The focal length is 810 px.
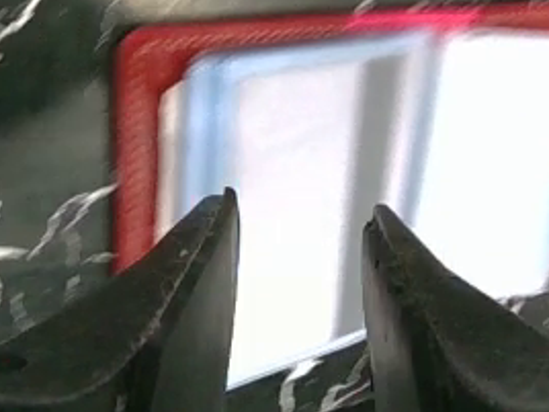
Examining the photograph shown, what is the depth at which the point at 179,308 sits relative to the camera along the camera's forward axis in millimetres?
96

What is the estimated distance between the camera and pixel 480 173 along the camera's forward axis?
23.9 cm

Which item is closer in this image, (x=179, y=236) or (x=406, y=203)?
(x=179, y=236)

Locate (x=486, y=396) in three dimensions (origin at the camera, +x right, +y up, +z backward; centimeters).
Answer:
(1.6, -1.4, -6.2)

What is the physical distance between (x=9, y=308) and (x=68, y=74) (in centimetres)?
5.8

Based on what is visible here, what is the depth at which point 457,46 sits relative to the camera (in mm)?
213

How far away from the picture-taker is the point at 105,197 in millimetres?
190

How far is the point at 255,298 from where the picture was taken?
0.699 feet

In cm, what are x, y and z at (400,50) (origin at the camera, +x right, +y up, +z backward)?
(3.2, 4.0, -20.0)

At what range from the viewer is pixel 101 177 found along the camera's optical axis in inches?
7.37

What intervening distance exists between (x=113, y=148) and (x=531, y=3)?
130 mm

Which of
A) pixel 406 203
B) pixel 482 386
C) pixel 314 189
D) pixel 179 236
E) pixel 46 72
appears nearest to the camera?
pixel 482 386

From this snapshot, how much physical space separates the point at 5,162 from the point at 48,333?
0.093 meters

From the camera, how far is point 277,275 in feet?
0.700

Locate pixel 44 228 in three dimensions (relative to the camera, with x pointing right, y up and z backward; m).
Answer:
(-0.052, -0.005, -0.186)

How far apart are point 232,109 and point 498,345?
0.111 m

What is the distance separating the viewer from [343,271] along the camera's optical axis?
0.739 ft

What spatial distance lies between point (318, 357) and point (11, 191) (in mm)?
118

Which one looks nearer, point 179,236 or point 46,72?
point 179,236

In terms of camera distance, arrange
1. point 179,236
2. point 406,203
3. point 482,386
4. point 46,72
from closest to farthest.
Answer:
point 482,386 < point 179,236 < point 46,72 < point 406,203

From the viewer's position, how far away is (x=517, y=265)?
0.879ft

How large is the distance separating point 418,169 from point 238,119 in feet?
0.212

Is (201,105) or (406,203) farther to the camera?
(406,203)
